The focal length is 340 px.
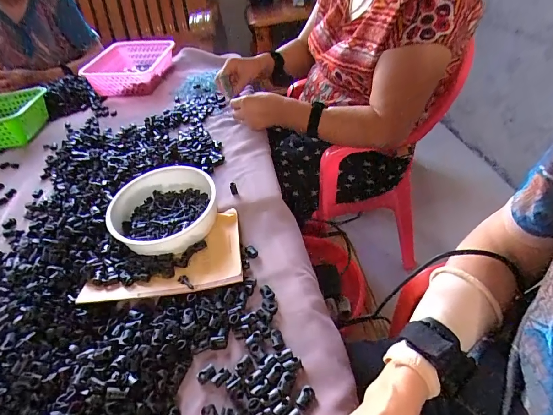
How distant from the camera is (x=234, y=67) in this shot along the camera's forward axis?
31.56 inches

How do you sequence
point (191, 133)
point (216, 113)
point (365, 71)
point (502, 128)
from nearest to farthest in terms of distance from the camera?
1. point (365, 71)
2. point (191, 133)
3. point (216, 113)
4. point (502, 128)

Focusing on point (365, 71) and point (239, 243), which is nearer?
point (239, 243)

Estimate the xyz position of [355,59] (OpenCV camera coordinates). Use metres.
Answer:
(0.155, -0.292, 0.668)

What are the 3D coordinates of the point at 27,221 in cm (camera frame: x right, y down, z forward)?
(-42.7, 2.4, 57.8)

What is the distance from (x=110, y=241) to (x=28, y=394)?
21.4 cm

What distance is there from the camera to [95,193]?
0.574 meters

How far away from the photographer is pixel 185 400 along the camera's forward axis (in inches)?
13.67

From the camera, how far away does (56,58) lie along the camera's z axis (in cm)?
122.8

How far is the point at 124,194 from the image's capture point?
21.71 inches

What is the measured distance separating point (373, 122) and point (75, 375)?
0.643 meters

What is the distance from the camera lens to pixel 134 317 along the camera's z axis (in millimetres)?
417

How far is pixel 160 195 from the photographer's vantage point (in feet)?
1.907

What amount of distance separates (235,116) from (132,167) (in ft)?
0.875

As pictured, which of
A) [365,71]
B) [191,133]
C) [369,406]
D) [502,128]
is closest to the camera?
[369,406]

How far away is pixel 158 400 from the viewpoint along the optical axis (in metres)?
0.336

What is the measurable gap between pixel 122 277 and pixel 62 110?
743 mm

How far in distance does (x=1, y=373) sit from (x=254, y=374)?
26.1 cm

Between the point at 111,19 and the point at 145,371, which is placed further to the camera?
the point at 111,19

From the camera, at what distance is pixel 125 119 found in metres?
0.891

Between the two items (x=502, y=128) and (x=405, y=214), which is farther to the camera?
(x=502, y=128)

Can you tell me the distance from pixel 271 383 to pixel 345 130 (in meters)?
0.519

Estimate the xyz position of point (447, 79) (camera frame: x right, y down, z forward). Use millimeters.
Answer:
(340, -254, 673)
